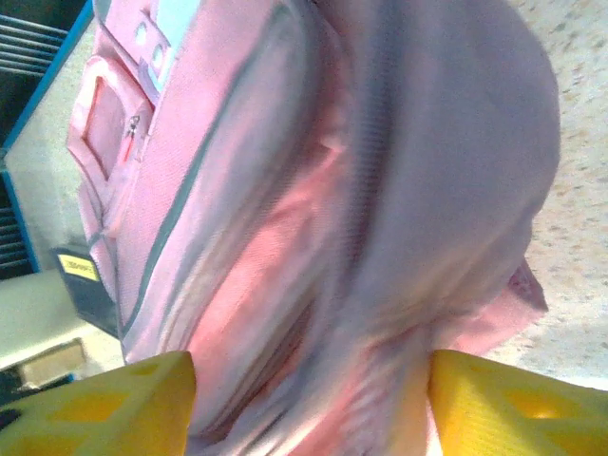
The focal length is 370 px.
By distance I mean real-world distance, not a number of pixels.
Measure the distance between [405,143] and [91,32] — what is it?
0.474 m

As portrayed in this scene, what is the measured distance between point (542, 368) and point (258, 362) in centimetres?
18.1

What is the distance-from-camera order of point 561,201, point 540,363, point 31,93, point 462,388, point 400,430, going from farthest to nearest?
point 31,93 → point 540,363 → point 561,201 → point 400,430 → point 462,388

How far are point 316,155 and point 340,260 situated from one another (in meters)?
0.030

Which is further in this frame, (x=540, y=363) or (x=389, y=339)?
(x=540, y=363)

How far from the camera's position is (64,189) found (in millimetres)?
561

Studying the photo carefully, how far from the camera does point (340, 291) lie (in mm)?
92

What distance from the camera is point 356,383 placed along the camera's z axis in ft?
0.306

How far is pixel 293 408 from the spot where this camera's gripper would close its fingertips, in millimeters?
13

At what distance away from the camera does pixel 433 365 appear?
8.9 centimetres

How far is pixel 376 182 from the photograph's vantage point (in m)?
0.091

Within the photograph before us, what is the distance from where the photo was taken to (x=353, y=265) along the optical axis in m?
0.092

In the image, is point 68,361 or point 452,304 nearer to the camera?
point 452,304

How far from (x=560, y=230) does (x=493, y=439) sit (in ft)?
0.529

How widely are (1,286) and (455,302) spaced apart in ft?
2.198

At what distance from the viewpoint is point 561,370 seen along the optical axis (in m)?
0.199

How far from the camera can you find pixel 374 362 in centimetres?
9.3

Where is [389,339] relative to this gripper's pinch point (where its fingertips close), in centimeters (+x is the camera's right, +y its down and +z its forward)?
(2.0, -0.7, 0.1)

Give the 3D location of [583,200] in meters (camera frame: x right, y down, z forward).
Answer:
(0.135, -0.015, 0.178)

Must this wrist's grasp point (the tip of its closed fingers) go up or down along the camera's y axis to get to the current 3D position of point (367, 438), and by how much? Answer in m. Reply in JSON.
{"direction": "down", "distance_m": 0.019}

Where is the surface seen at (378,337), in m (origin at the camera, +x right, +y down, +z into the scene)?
(0.018, 0.026, 0.092)

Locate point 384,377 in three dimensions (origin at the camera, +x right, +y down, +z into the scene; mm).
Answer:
(20, 37, 93)

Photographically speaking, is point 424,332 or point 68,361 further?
point 68,361

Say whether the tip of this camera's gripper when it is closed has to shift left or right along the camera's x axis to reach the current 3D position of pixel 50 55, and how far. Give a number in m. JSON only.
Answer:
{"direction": "left", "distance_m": 0.354}

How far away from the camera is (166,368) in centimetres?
7.9

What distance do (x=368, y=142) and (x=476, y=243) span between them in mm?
40

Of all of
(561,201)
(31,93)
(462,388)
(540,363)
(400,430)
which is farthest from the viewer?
(31,93)
